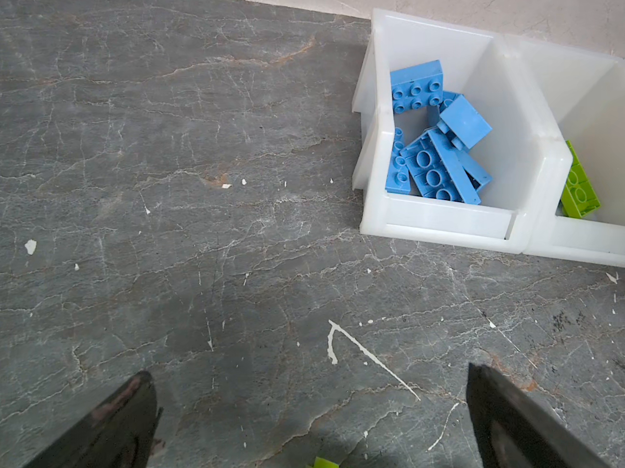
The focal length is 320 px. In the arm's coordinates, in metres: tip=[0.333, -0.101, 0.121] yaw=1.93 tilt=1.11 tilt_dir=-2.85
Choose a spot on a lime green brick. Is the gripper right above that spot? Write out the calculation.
Lime green brick: pixel (579, 198)
Going straight down, the gripper lands at: (286, 431)
Offset right in the image ≈ 0.246 m
Offset up in the image ≈ 0.159 m
Image right, in the arm's axes = (cos(yaw), sin(yaw)) = (cos(1.93), sin(1.93)) = (-0.352, 0.936)
Image up, in the arm's axes = (-sin(yaw), cos(yaw)) = (-0.936, -0.352)
Move = offset right * image right + offset up * image up = 0.246 * (-0.352, 0.936) + 0.159 * (-0.936, -0.352) = (-0.235, 0.174) m
Goal = tip + move = (0.333, -0.101) + (-0.235, 0.174) = (0.098, 0.073) m
Length of the move = sqrt((-0.235)^2 + 0.174^2) = 0.292 m
Lined up (within 0.02 m)? 0.292 >= 0.02, so no
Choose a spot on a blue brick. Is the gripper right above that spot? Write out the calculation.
Blue brick: pixel (415, 82)
Going straight down, the gripper lands at: (286, 431)
Offset right in the image ≈ 0.098 m
Offset up in the image ≈ 0.241 m
Image right, in the arm's axes = (cos(yaw), sin(yaw)) = (cos(1.93), sin(1.93)) = (-0.352, 0.936)
Image up, in the arm's axes = (-sin(yaw), cos(yaw)) = (-0.936, -0.352)
Move = offset right * image right + offset up * image up = 0.098 * (-0.352, 0.936) + 0.241 * (-0.936, -0.352) = (-0.260, 0.007) m
Goal = tip + move = (0.333, -0.101) + (-0.260, 0.007) = (0.073, -0.094) m
Length of the move = sqrt((-0.260)^2 + 0.007^2) = 0.260 m
Lined up (within 0.02 m)? 0.260 >= 0.02, so no
